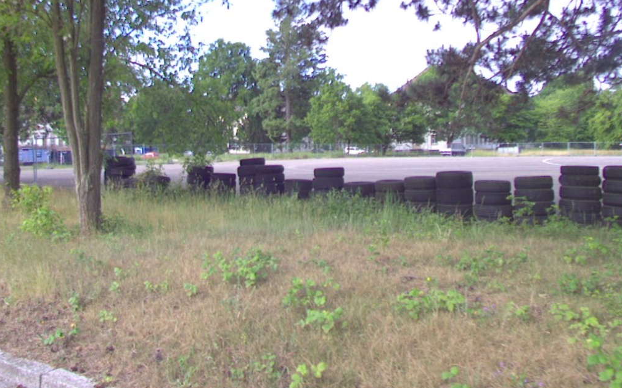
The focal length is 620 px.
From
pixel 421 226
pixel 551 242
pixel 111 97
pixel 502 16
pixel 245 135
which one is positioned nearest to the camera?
pixel 551 242

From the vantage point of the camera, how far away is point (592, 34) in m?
8.73

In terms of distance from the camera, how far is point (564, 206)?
32.1ft

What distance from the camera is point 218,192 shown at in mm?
11857

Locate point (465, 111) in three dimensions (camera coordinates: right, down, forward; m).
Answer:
(2.18, -1.15, 8.93)

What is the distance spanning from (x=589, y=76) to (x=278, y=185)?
6.63m

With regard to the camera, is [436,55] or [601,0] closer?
[601,0]

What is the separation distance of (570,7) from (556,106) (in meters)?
1.29

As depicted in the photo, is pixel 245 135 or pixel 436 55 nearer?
pixel 436 55

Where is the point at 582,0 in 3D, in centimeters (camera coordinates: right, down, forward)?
(339, -237, 790)

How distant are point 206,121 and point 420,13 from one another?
6103 millimetres

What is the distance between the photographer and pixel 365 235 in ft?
28.8

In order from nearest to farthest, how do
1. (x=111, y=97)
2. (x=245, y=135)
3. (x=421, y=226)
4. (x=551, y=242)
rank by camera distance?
(x=551, y=242) → (x=421, y=226) → (x=111, y=97) → (x=245, y=135)

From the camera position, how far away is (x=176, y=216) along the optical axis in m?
10.4

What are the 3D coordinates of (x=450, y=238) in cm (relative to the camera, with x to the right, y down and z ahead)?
(171, 52, 791)

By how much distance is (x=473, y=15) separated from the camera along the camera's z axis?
8899mm

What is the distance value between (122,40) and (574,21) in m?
6.28

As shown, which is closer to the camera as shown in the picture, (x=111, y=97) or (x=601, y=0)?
(x=601, y=0)

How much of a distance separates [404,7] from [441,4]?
2.44 ft

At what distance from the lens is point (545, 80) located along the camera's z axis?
8643mm

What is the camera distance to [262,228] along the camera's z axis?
30.2 feet

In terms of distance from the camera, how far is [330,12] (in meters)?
9.03

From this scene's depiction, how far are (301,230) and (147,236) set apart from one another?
230 cm
